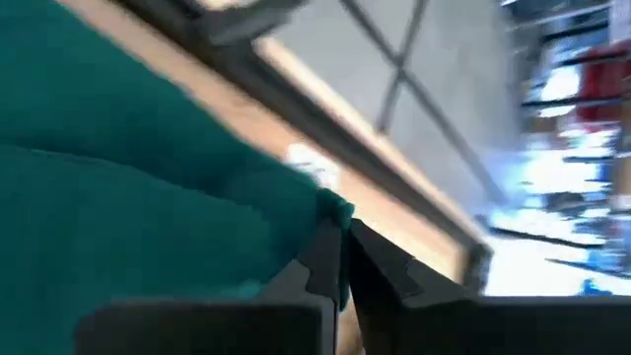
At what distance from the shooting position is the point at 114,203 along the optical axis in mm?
146

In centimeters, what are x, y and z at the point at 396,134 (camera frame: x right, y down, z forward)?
(43.1, -25.2, 174.7)

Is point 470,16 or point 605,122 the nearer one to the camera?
point 470,16

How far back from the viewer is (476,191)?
2645mm

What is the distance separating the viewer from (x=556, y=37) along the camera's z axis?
3.156 metres

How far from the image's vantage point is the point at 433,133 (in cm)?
203.8

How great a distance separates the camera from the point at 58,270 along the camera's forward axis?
134 mm

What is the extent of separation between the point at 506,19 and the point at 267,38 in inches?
136.88

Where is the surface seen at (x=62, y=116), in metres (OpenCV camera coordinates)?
(-0.107, -0.027, 0.132)

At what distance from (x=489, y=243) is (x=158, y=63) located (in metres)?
0.502

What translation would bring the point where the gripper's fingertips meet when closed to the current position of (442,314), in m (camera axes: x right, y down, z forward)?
(0.007, 0.000, -0.065)

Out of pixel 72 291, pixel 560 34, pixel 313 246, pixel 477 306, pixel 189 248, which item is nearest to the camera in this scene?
pixel 477 306

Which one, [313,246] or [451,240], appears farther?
[451,240]

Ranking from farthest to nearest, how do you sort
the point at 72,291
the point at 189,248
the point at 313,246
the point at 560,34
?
1. the point at 560,34
2. the point at 189,248
3. the point at 72,291
4. the point at 313,246

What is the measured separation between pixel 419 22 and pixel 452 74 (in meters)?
0.497

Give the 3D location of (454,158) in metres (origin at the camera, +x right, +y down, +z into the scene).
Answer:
(0.972, -0.160, 2.276)

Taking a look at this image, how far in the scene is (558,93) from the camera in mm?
3129

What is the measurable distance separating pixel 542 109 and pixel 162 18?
3912 mm

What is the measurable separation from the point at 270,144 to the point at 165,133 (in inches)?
2.67

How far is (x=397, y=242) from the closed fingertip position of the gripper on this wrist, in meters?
0.242

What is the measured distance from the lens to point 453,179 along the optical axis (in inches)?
90.59

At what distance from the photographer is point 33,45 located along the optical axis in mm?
122

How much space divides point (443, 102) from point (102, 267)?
2239mm

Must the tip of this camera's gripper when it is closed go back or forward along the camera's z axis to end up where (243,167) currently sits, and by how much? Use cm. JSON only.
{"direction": "forward", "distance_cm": 8.4}

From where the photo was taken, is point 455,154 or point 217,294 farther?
point 455,154

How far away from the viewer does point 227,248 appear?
0.612 feet

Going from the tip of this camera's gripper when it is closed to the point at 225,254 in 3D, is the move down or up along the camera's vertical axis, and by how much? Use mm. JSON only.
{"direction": "down", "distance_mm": 24}
